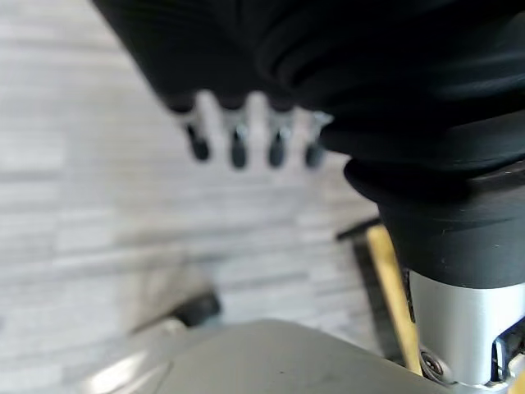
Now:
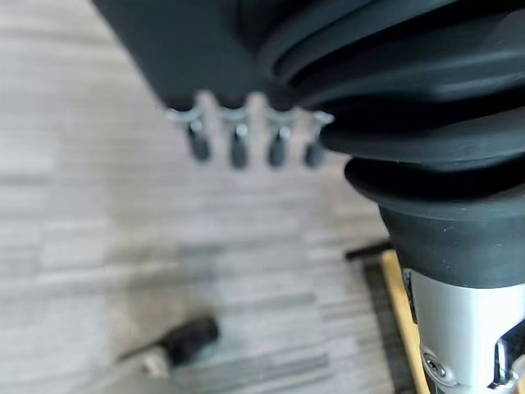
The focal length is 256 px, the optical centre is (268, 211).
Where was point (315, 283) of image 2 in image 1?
[308, 262]
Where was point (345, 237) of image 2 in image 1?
[336, 221]
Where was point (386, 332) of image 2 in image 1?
[375, 306]
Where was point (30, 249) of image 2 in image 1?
[46, 235]
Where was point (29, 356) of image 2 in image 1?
[48, 331]
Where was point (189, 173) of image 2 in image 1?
[188, 165]
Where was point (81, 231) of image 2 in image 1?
[92, 219]
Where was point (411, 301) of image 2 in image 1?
on the gripper
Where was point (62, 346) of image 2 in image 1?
[79, 322]
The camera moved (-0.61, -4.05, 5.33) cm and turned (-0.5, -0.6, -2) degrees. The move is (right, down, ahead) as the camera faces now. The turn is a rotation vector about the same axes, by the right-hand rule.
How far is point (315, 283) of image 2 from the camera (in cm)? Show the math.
Match in image 1: (308, 262)
Lens distortion: small
Corrected for the turn = (308, 262) rotated by (0.5, 0.6, 2) degrees = (309, 261)
Shift in y = 261 - 283 = -22 px
Pixels from centre = 261 - 211 = 50 px
Depth = (focal length * move down - pixels from centre * move ahead) / shift = (256 * (-4.05) - 50 * 5.33) / (-22) = (-1036.8 - 266.5) / (-22) = -1303.3 / (-22) = 59.2 cm
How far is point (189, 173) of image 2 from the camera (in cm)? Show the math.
Match in image 1: (188, 165)
Lens distortion: small
Corrected for the turn = (188, 165) rotated by (0.5, 0.6, 2) degrees = (192, 160)
Shift in y = 160 - 173 = -13 px
Pixels from centre = 160 - 211 = -51 px
Depth = (focal length * move down - pixels from centre * move ahead) / shift = (256 * (-4.05) - (-51) * 5.33) / (-13) = (-1036.8 - (-271.83)) / (-13) = -764.97 / (-13) = 58.8 cm
